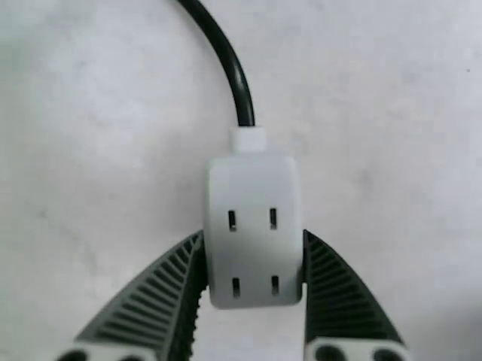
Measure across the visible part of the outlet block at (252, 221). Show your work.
Actual span ≈ 5.0 cm
Endpoints: (247, 154), (259, 307)
Span in pixels = sqrt((259 - 247)^2 + (307 - 154)^2) = 153 px
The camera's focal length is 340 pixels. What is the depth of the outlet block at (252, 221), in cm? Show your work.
Distance = focal length * actual span / span in pixels = 340 * 5.0 / 153 = 11.1 cm
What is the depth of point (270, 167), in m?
0.105
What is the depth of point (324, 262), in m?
0.106
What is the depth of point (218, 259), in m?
0.108
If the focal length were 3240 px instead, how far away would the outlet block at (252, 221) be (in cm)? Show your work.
Distance = focal length * actual span / span in pixels = 3240 * 5.0 / 153 = 105.9 cm
